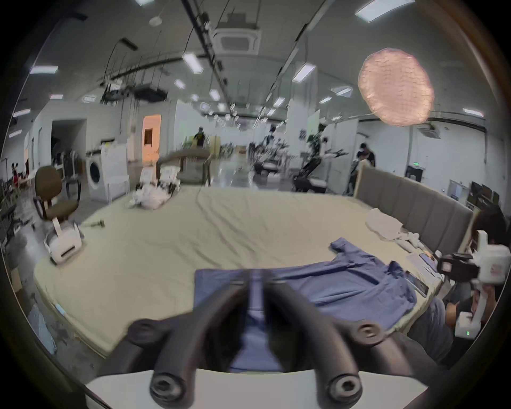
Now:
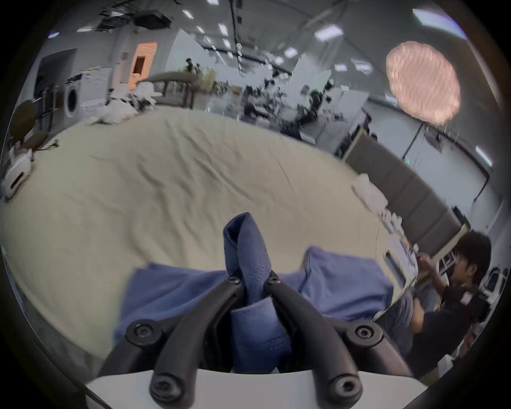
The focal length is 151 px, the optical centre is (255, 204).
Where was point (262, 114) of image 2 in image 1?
[271, 170]
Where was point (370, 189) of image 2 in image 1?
[382, 219]
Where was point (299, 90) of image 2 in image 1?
[297, 136]
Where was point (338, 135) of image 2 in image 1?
[344, 169]
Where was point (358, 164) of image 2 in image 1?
[368, 196]
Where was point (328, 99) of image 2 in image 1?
[325, 140]
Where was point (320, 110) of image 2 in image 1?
[322, 153]
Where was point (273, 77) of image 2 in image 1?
[271, 131]
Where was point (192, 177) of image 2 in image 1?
[239, 255]
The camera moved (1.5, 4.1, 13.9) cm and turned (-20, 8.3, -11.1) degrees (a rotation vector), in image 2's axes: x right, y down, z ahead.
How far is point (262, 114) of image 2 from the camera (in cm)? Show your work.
Match in image 1: (271, 170)
Lens distortion: too large to triangulate
Depth ≈ 346.4 cm
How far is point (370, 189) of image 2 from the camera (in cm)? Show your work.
Match in image 1: (382, 219)
Lens distortion: too large to triangulate
Depth ≈ 66.2 cm
